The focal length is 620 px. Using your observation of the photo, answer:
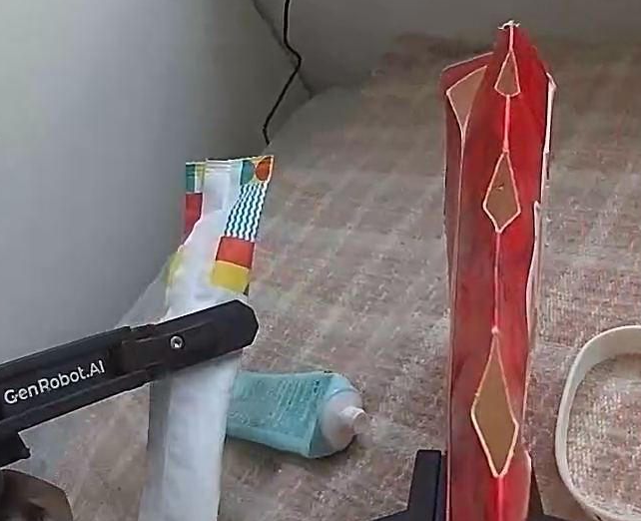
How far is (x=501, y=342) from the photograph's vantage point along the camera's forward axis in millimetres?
84

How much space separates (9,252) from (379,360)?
36.0cm

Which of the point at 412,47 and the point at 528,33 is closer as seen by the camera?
the point at 528,33

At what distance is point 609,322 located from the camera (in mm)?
201

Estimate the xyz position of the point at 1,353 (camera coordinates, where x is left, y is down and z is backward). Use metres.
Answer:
(0.277, 0.072, -0.469)

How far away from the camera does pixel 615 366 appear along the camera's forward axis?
0.187m

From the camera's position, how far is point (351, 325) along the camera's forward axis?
0.286m

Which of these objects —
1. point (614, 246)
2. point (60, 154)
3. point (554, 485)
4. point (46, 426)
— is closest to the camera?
point (554, 485)

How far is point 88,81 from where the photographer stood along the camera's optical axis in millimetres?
488

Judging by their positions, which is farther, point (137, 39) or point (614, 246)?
point (137, 39)

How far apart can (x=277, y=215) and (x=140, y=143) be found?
0.189 meters

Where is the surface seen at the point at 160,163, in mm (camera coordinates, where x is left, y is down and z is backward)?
(148, -88, -541)

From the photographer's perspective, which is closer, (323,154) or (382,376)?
(382,376)

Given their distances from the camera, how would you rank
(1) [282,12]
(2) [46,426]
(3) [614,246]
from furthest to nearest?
(1) [282,12] → (2) [46,426] → (3) [614,246]

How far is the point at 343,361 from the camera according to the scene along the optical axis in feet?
0.885

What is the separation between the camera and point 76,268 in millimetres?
505

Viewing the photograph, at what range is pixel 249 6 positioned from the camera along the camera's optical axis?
0.570 m

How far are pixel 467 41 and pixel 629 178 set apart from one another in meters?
0.224

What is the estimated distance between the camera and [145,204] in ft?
1.766

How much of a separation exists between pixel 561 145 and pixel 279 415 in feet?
0.632

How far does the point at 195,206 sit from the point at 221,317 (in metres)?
0.076

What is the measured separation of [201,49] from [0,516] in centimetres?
46.9

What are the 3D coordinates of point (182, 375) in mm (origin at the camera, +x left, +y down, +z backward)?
(47, 37, -200)
